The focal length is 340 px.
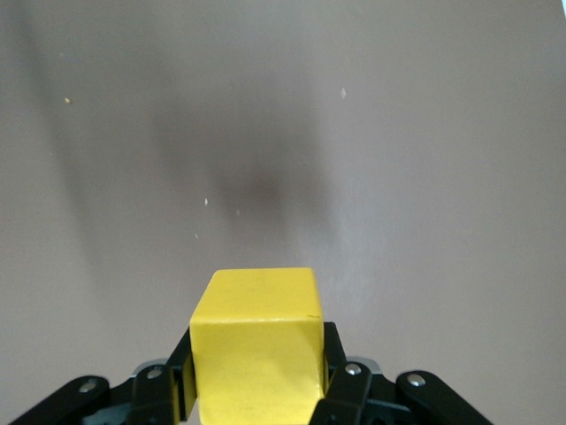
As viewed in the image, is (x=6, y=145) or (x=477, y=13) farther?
(x=6, y=145)

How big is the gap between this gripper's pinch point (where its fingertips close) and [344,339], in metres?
0.209

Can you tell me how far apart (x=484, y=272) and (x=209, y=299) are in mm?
297

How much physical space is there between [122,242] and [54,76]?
175 mm

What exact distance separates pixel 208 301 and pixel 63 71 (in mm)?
315

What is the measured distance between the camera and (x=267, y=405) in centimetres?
13.5

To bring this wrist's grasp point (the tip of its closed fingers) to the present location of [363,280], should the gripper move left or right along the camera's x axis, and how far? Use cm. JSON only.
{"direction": "right", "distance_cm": 8.9}

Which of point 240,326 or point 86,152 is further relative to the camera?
point 86,152

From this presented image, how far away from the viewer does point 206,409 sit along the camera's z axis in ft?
0.442

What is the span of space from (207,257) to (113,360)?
15.2cm

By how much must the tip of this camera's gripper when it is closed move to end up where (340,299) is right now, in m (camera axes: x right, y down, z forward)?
(0.066, 0.027, 0.180)

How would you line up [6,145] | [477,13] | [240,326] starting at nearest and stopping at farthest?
1. [240,326]
2. [477,13]
3. [6,145]

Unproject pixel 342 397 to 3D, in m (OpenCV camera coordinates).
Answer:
(0.016, 0.052, 0.097)

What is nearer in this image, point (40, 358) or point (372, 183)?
point (372, 183)

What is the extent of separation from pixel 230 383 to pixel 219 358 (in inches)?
0.45

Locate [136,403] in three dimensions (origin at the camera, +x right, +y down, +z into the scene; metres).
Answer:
(-0.042, 0.053, 0.095)

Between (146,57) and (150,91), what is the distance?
0.105 feet

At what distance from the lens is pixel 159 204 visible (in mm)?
341

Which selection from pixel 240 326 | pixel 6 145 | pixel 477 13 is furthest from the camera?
pixel 6 145

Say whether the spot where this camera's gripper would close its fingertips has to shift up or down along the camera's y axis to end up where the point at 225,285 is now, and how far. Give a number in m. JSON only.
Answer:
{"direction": "up", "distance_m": 0.025}

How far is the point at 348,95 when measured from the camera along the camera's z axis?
0.326 metres

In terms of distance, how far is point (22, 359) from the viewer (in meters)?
0.360

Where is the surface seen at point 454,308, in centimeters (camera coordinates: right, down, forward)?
(16.9, 9.5, 34.0)

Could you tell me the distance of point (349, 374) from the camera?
0.364 feet

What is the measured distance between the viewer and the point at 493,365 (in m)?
0.344

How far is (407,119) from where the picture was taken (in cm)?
32.6

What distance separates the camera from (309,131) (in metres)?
0.330
